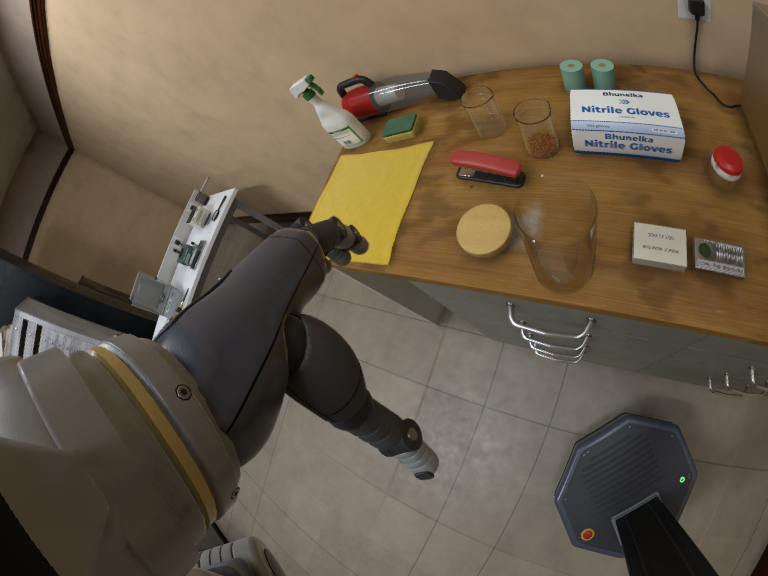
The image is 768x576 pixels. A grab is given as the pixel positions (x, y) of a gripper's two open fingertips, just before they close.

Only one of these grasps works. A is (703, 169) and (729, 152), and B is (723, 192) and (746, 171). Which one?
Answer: A

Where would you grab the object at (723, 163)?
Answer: [[706, 156], [743, 183]]

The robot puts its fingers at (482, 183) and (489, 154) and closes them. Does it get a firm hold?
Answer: Yes

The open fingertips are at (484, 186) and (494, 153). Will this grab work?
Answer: Yes

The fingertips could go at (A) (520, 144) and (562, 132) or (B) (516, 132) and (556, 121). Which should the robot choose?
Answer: B

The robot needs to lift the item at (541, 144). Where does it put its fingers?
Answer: [[512, 131], [559, 132]]

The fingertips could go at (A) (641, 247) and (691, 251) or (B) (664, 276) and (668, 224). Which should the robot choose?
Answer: B

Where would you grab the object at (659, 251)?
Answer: [[657, 223], [664, 276]]

